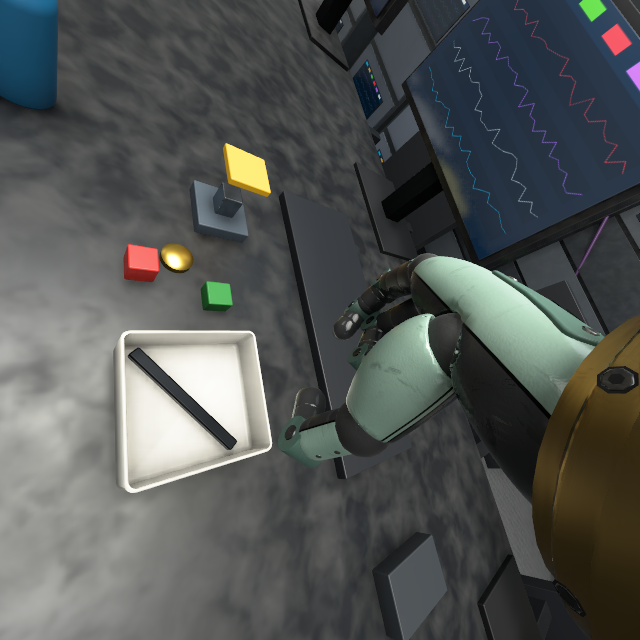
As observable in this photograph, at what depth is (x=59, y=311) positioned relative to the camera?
10.55 inches

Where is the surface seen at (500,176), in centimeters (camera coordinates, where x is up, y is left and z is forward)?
(26.1, -32.8, 53.6)

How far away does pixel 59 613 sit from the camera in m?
0.209

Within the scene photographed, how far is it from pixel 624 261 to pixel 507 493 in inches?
67.92

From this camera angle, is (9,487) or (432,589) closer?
(9,487)

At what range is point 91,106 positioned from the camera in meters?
0.356

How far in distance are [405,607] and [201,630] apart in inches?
9.73

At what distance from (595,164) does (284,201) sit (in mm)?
478

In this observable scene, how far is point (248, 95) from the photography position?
570 millimetres

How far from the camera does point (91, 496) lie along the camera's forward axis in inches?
9.43

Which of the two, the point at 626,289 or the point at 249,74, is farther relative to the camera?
the point at 626,289

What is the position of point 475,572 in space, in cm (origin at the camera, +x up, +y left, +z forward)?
(-43.6, -26.8, 50.9)

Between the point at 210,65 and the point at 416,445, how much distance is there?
30.41 inches

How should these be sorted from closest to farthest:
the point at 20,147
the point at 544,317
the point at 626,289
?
the point at 544,317, the point at 20,147, the point at 626,289

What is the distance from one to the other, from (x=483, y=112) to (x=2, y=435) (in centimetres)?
80.4

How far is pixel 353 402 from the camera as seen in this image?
88mm

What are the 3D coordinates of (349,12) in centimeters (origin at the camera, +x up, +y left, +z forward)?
(213.3, -20.5, 204.6)

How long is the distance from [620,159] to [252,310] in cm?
56.5

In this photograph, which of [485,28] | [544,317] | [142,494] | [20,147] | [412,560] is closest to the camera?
[544,317]

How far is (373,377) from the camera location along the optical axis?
0.268ft

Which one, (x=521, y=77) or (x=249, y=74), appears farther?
(x=249, y=74)

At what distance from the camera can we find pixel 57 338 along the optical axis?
10.25 inches

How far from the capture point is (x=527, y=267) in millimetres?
2041
